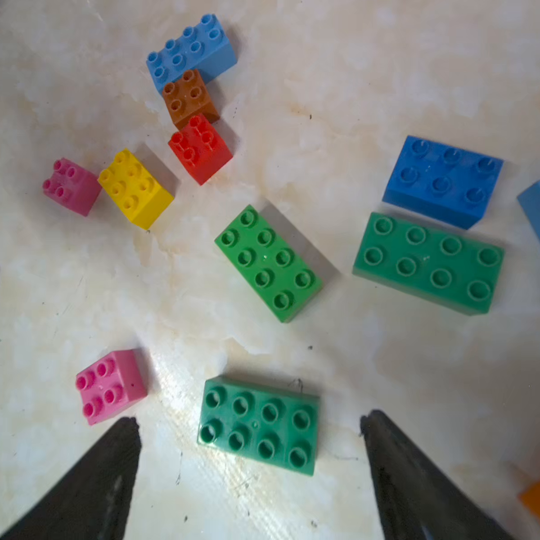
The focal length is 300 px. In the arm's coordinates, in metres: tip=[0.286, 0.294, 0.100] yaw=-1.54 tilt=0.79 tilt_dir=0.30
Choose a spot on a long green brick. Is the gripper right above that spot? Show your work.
Long green brick: pixel (260, 422)
Going straight down, the gripper lands at: (289, 405)
Offset right in the picture ≈ -0.016 m
Offset up in the picture ≈ -0.009 m
Picture right, in the arm's axes = (cos(yaw), sin(yaw)) = (cos(-1.54), sin(-1.54)) = (0.031, -1.000)
Picture up, in the arm's axes = (-sin(yaw), cos(yaw)) = (1.000, 0.031)
Move = offset right * picture right + offset up * picture up = -0.016 * (0.031, -1.000) + (-0.009) * (1.000, 0.031) = (-0.009, 0.016) m
Target = tip + move = (0.286, 0.294) + (-0.009, 0.016) = (0.277, 0.310) m
Distance to move = sqrt((-0.009)^2 + 0.016^2) = 0.018 m
Lined up (within 0.02 m)? 0.018 < 0.02, so yes
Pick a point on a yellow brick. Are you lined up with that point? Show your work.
Yellow brick: pixel (128, 182)
Going straight down, the gripper lands at: (289, 405)
Offset right in the picture ≈ -0.115 m
Offset up in the picture ≈ 0.137 m
Picture right, in the arm's axes = (cos(yaw), sin(yaw)) = (cos(-1.54), sin(-1.54)) = (0.031, -1.000)
Picture up, in the arm's axes = (-sin(yaw), cos(yaw)) = (1.000, 0.031)
Move = offset right * picture right + offset up * picture up = -0.115 * (0.031, -1.000) + 0.137 * (1.000, 0.031) = (0.133, 0.119) m
Target = tip + move = (0.286, 0.294) + (0.133, 0.119) = (0.419, 0.413) m
Distance to move = sqrt(0.133^2 + 0.119^2) = 0.178 m
Lined up (within 0.02 m)? 0.178 >= 0.02, so no
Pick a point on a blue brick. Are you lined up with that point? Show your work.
Blue brick: pixel (443, 178)
Going straight down, the gripper lands at: (289, 405)
Offset right in the picture ≈ 0.086 m
Offset up in the picture ≈ 0.108 m
Picture right, in the arm's axes = (cos(yaw), sin(yaw)) = (cos(-1.54), sin(-1.54)) = (0.031, -1.000)
Picture up, in the arm's axes = (-sin(yaw), cos(yaw)) = (1.000, 0.031)
Move = offset right * picture right + offset up * picture up = 0.086 * (0.031, -1.000) + 0.108 * (1.000, 0.031) = (0.111, -0.083) m
Target = tip + move = (0.286, 0.294) + (0.111, -0.083) = (0.397, 0.211) m
Distance to move = sqrt(0.111^2 + (-0.083)^2) = 0.139 m
Lined up (within 0.02 m)? 0.139 >= 0.02, so no
